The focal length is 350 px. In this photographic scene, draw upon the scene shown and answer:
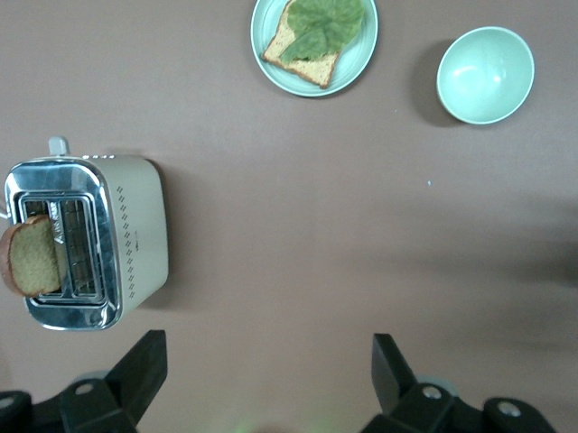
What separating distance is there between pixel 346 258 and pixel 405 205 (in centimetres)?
13.9

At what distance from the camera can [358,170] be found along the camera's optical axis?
1.963ft

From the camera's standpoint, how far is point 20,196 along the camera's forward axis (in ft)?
1.551

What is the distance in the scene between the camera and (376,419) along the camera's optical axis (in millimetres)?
88

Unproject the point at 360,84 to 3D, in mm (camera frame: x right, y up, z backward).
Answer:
(113, 224, -573)

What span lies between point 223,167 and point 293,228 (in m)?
0.166

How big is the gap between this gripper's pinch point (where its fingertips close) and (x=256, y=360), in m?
0.562

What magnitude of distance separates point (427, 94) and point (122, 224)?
51.3 centimetres

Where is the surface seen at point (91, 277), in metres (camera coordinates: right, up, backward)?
(-0.287, -0.082, -0.498)

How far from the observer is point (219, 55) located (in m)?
0.585

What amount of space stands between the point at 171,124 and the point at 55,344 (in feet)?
1.704

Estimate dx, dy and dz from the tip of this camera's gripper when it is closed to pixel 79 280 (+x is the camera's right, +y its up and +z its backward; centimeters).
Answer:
(-29.5, -2.5, -33.4)

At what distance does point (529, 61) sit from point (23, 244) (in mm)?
743

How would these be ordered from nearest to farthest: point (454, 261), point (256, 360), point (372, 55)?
1. point (372, 55)
2. point (454, 261)
3. point (256, 360)

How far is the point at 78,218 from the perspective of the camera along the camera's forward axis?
0.484 m

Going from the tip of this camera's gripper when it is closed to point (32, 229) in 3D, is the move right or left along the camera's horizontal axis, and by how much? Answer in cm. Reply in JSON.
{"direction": "left", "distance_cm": 33.9}

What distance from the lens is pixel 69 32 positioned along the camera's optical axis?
23.66 inches

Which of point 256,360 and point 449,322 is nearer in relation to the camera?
point 449,322

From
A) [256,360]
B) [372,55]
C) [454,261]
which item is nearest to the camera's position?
[372,55]

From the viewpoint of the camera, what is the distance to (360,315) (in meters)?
0.645

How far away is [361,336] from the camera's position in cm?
65.2

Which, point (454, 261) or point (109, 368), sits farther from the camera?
point (109, 368)

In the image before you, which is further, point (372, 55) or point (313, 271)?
point (313, 271)

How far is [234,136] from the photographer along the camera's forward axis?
1.995 ft

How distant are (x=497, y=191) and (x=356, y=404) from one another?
473mm

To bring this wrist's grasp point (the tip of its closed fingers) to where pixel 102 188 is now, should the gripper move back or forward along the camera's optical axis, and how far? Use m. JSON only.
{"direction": "forward", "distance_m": 0.303}

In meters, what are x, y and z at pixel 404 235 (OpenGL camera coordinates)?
(0.196, -0.027, -0.611)
